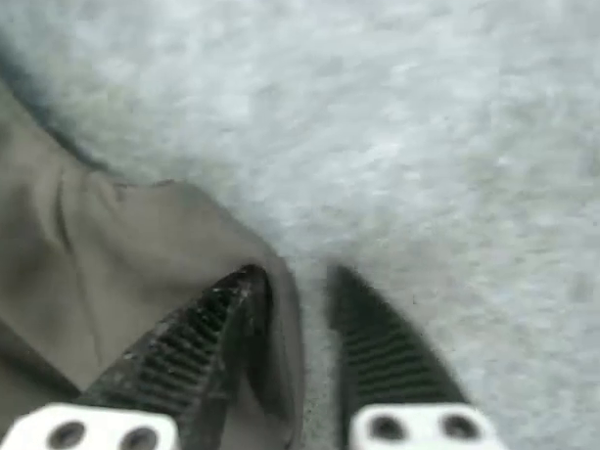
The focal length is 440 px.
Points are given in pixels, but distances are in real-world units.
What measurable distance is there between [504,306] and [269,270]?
6.6cm

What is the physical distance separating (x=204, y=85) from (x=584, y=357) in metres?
0.131

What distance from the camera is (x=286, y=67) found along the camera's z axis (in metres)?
0.101

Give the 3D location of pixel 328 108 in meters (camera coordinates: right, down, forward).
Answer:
(0.007, -0.028, 0.105)

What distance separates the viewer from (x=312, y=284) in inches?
4.85

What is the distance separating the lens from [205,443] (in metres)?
0.085

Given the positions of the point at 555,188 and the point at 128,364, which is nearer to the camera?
the point at 128,364

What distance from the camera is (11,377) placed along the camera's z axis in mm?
130

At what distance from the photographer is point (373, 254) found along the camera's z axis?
0.120 meters

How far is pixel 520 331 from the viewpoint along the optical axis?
129 millimetres

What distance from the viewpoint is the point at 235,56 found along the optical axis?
0.100 metres

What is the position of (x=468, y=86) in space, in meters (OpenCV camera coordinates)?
(0.038, -0.032, 0.103)

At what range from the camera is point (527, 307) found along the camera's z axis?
0.126 m

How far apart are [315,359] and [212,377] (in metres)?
0.050

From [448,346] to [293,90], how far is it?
0.085 meters

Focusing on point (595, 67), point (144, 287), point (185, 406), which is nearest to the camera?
point (185, 406)

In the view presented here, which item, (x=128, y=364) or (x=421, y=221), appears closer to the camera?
(x=128, y=364)

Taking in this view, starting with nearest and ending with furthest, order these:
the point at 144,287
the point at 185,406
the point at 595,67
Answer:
the point at 185,406 → the point at 595,67 → the point at 144,287

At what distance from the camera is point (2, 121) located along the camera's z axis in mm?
105

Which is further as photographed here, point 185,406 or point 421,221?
point 421,221

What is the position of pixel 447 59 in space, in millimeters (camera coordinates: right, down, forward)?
(33, -37, 100)

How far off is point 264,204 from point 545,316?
0.085m

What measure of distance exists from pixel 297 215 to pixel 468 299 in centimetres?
5.3
